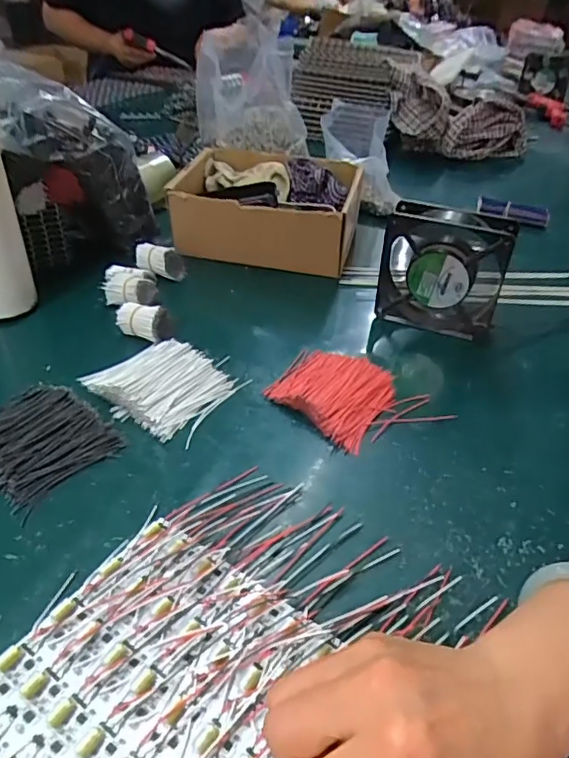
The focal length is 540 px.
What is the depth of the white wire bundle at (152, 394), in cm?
47.5
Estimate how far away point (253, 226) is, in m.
0.635
